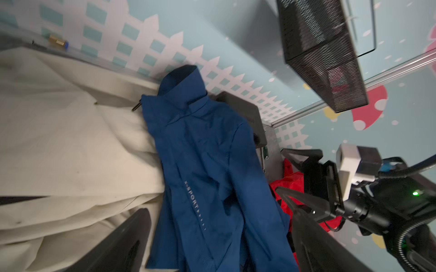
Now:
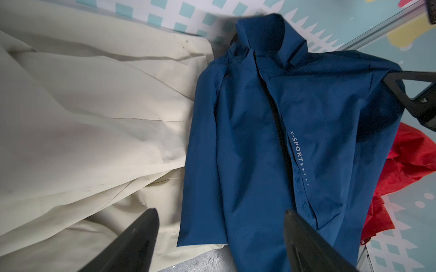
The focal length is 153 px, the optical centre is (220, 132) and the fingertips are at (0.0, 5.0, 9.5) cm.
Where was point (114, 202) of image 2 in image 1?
[125, 210]
